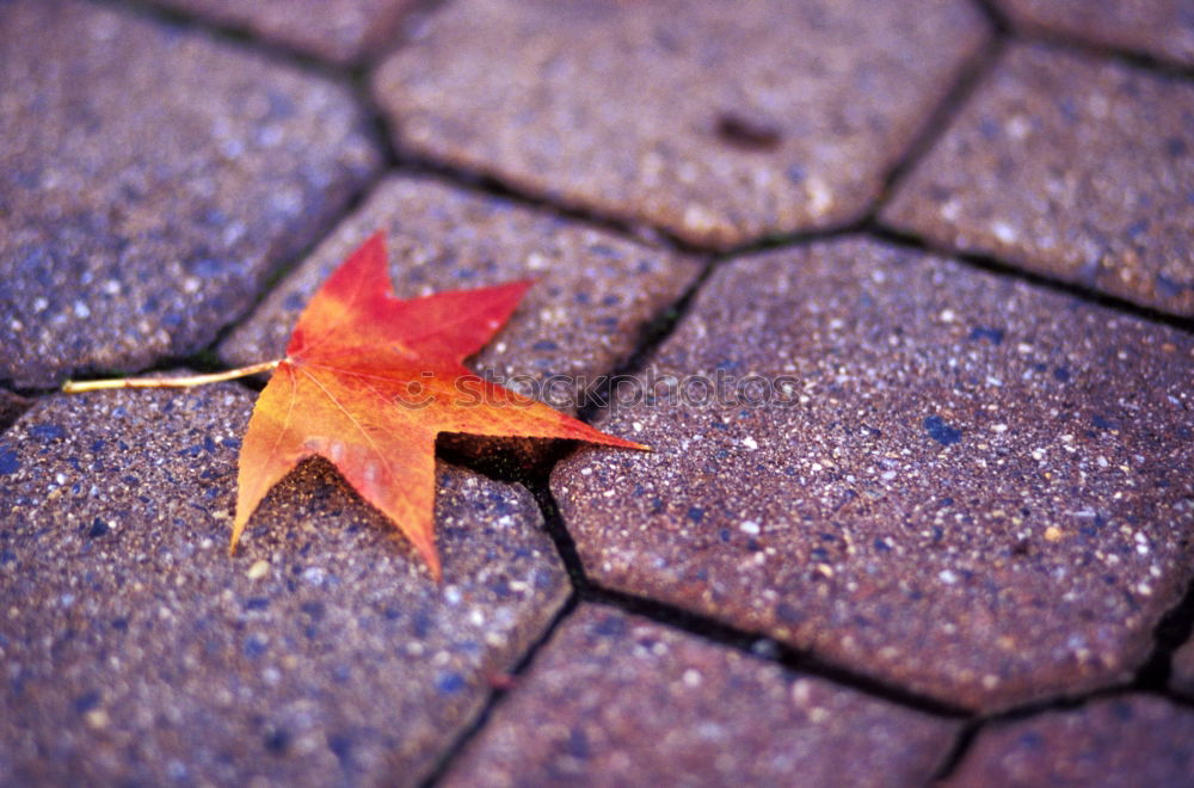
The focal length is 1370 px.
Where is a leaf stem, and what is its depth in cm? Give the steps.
Position in the image: (170, 380)
Endpoints: (62, 389), (282, 361)
Span in pixels = √((282 - 62)² + (389 - 361)²) = 222 px
Actual span ≈ 5.9 cm
Distance = focal length · actual span / span in pixels = 1370 · 5.9 / 222 = 36.4 cm
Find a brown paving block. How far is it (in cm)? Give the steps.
Position in the image: (497, 252)
Endpoints: (289, 277), (676, 299)
Span in pixels = √((676 - 289)² + (299 - 277)²) = 388 px
Actual span ≈ 11.3 cm
Distance = focal length · actual span / span in pixels = 1370 · 11.3 / 388 = 39.9 cm
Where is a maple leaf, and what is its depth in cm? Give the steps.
Position in the image: (387, 394)
Endpoints: (244, 441), (530, 283)
Span in pixels = √((530 - 244)² + (441 - 283)²) = 327 px
Actual span ≈ 8.1 cm
Distance = focal length · actual span / span in pixels = 1370 · 8.1 / 327 = 33.9 cm
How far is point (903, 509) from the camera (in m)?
0.339
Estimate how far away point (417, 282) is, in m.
0.395
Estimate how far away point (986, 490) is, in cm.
34.3
